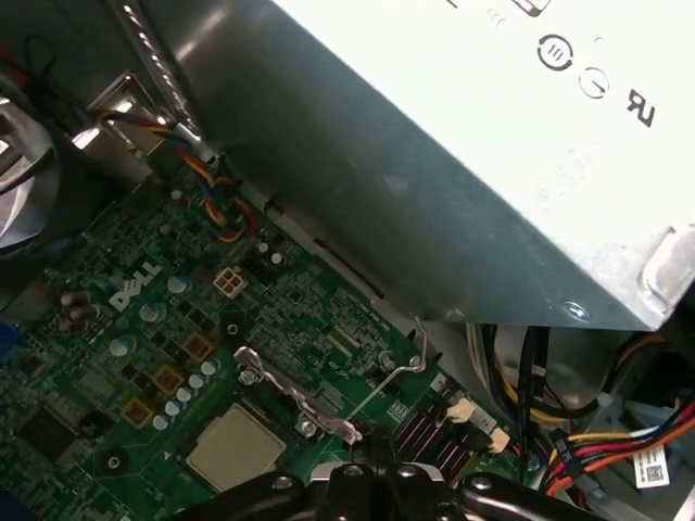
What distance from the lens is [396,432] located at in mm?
200

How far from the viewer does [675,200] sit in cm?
7.1

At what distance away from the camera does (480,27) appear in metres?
0.071

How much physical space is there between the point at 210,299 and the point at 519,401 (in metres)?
0.151

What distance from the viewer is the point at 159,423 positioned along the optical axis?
0.185 metres

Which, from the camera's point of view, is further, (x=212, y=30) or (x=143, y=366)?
(x=143, y=366)

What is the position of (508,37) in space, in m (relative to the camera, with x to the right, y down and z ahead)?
(0.027, -0.038, 0.071)

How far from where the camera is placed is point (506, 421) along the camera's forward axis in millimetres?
206

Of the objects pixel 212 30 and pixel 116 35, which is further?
pixel 116 35

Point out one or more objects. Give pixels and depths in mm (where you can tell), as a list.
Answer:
- thin metal socket lever (390, 373)
- grey power supply box (456, 162): 69 mm
- cpu (234, 446): 187 mm

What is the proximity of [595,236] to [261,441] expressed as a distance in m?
0.165

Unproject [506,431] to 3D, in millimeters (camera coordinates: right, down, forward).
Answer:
(76, 79, 204)

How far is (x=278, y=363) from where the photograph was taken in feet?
0.654

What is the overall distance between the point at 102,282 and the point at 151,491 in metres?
0.095

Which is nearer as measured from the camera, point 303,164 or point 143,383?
point 303,164

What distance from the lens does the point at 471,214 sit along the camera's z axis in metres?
0.079

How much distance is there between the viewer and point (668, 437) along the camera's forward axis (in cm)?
16.9
